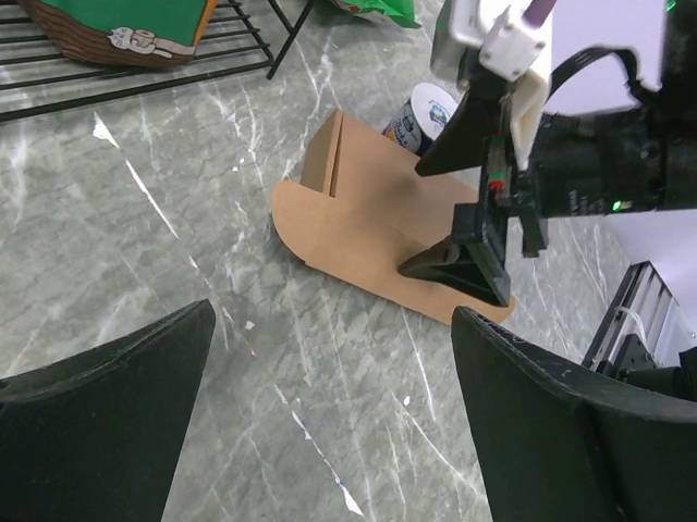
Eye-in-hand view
1. Let me know the depth of the spot at pixel <300, 253>.
Roughly 28.6 centimetres.
2. How far apart are the spot at pixel <520, 355> and the spot at pixel <471, 266> in real space, point to point?
Around 16.5 centimetres.
3. I want to know how far the spot at pixel <300, 253> is from the spot at pixel <102, 475>.
They're about 20.7 centimetres apart.
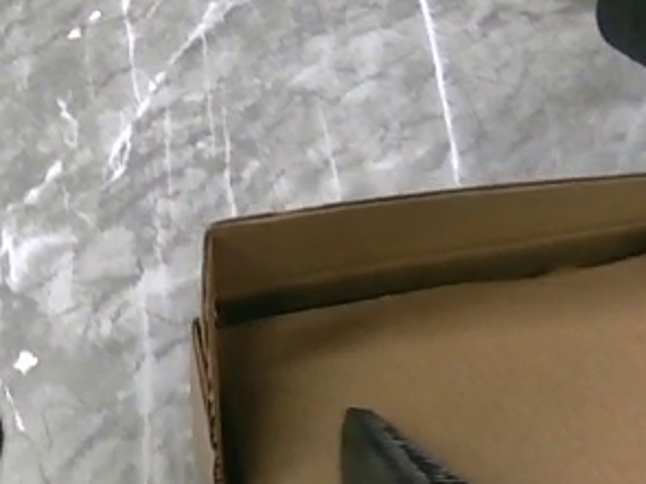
4. Let me know the depth of the spot at pixel <279, 176>.
Roughly 28.2 centimetres.
5. How far apart are the spot at pixel <40, 329> and the spot at pixel <279, 176> in real space, point to point?
Around 9.1 centimetres.
6. I want to know how far the spot at pixel <353, 178> is from the spot at pixel <128, 112>.
They're about 7.8 centimetres apart.
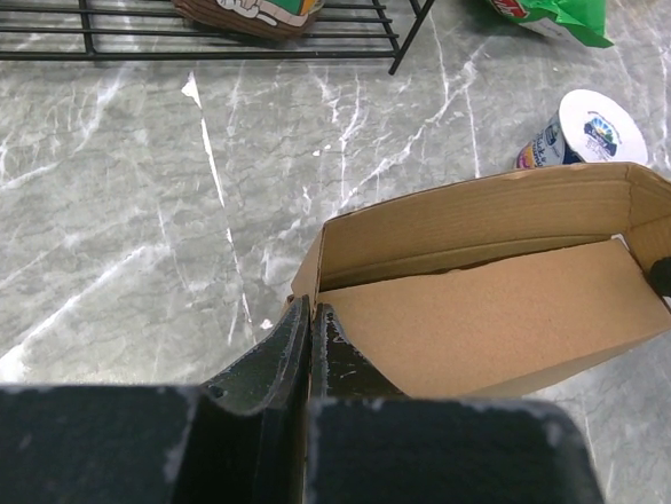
7. Let me know the depth of the spot at pixel <284, 117>.
Roughly 30.6 centimetres.
8. How far apart are the spot at pixel <284, 117> and the spot at pixel <649, 186> in real space, point to point?
Around 21.4 centimetres.
9. I want to know how far the spot at pixel <565, 61> is from the spot at pixel <313, 72>.
They're about 26.6 centimetres apart.
